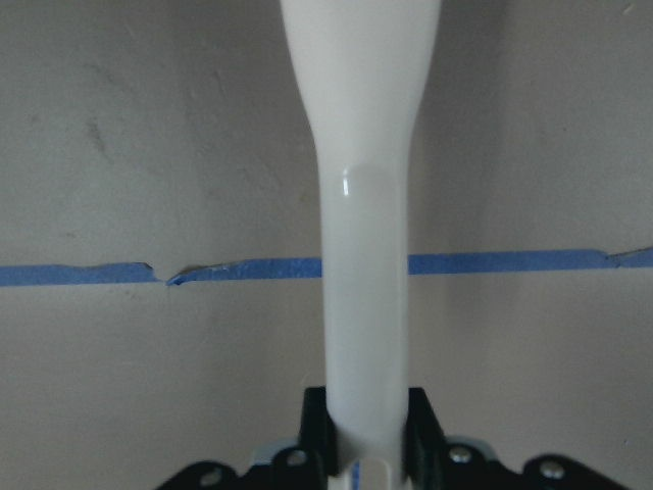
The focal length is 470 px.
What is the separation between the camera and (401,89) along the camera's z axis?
12.4 centimetres

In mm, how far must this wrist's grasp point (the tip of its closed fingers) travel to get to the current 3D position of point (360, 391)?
31

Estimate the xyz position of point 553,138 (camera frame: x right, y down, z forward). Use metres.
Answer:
(0.083, -0.040, 0.173)

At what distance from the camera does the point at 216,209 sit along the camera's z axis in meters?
0.186

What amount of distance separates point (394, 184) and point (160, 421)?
18.7 centimetres

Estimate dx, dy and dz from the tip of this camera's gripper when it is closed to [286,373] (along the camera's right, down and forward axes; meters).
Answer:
(-0.032, 0.003, 0.067)

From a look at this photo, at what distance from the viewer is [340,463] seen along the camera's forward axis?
0.450 ft

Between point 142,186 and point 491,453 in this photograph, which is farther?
point 142,186

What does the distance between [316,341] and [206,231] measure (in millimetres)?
72

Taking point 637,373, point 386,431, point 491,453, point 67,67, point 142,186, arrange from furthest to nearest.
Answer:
point 637,373
point 142,186
point 67,67
point 386,431
point 491,453

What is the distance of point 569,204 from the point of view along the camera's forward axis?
186mm

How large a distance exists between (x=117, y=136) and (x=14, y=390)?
14.8 centimetres

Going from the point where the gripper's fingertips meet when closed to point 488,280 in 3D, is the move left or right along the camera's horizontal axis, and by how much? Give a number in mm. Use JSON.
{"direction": "right", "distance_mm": 56}

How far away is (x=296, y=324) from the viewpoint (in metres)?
0.213

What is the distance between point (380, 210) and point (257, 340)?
0.114 meters

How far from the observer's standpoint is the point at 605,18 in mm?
154

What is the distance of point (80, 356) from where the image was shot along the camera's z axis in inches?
8.72

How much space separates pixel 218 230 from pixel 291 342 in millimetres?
64

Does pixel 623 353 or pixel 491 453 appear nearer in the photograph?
pixel 491 453

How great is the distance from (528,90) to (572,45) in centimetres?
1.9

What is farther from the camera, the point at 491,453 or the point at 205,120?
the point at 205,120

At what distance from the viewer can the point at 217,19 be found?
154 millimetres

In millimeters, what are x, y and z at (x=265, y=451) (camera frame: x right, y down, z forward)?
(-33, 109, 251)

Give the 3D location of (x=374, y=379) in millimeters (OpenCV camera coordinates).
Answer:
(13, 38, 135)

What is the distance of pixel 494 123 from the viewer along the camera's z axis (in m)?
0.170

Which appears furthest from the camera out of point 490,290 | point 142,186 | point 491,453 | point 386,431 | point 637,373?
point 637,373

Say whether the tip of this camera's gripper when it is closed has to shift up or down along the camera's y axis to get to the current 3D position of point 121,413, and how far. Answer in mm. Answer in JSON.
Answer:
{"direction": "down", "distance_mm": 27}
